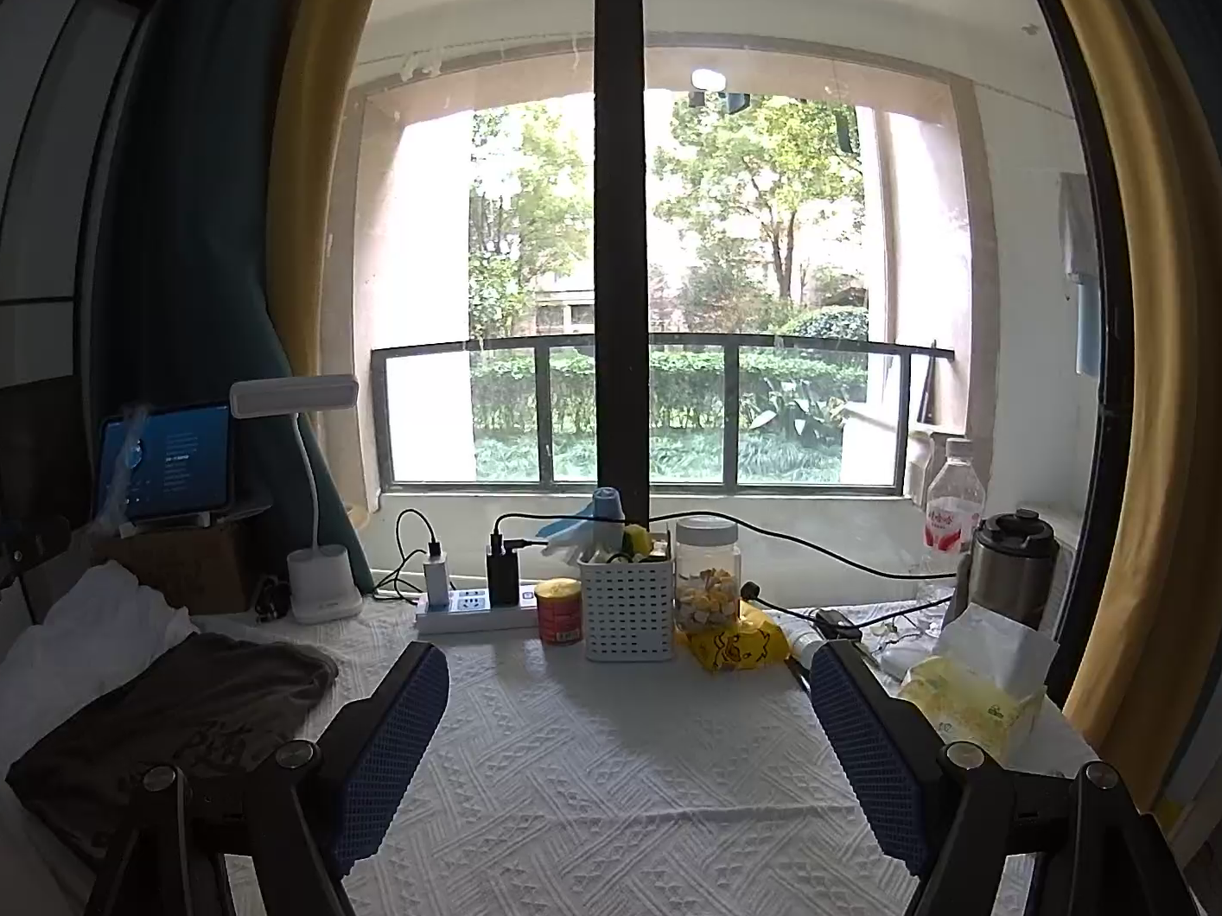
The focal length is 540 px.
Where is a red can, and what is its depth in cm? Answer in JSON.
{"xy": [560, 611], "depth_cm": 56.8}
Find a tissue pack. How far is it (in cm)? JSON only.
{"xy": [976, 695], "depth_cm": 33.6}
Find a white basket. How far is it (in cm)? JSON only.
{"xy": [626, 604], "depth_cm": 52.3}
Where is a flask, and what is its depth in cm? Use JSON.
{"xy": [1012, 570], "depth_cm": 37.0}
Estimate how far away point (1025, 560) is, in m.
0.359
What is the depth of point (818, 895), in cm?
24.9
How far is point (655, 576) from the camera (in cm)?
51.3
